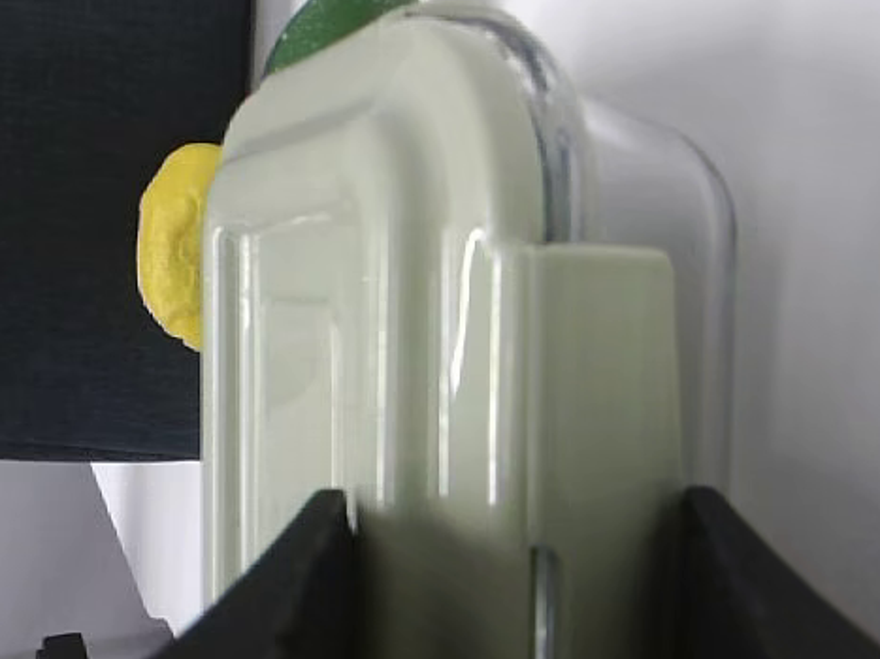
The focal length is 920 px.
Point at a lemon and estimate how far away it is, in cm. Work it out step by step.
Location: (170, 204)
Endpoints: (164, 330), (183, 147)
Size in the image = sqrt((183 - 164)**2 + (330 - 147)**2) = 184 px
Real size ~ 5.9 cm
Distance from the camera = focal length * real size / size in the image = 920 * 5.9 / 184 = 29.5 cm
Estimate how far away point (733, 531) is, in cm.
10.2
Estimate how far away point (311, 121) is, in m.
0.130
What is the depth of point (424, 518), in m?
0.103
